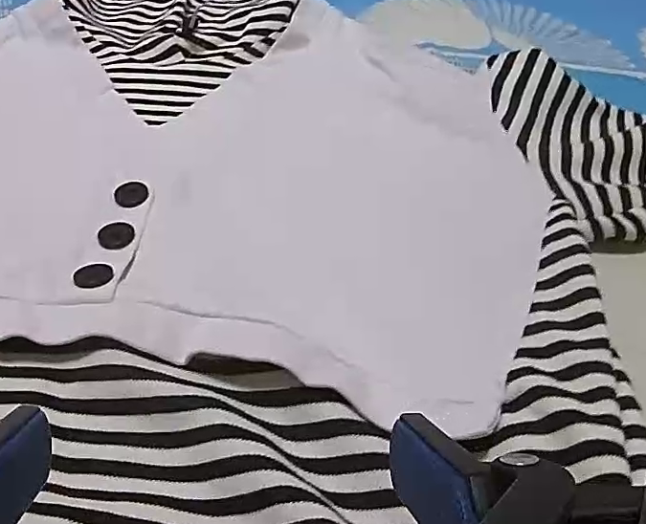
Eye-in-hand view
The actual distance between pixel column 534, row 238 and pixel column 220, row 15 is close to 35.7 cm.
Between pixel column 240, row 486 and pixel column 367, row 46, the one more in the foreground is pixel column 240, row 486.
The distance between the lens and pixel column 633, row 498 is 8.5 cm.
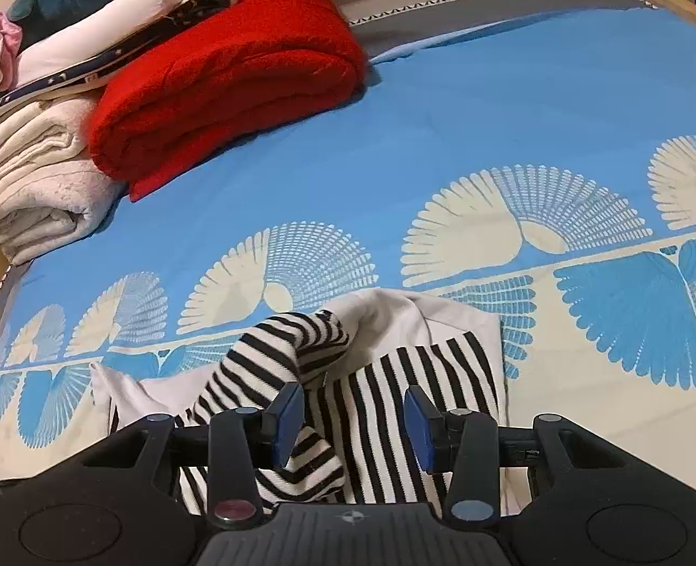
The actual distance between pixel column 577, row 435 and pixel column 462, row 487 is close to 3.5 cm.
Between pixel column 425, row 158 and pixel column 577, row 435, the one more in the foreground is pixel column 577, row 435.
The distance between the lens and pixel column 184, row 246 is 60.0 cm.
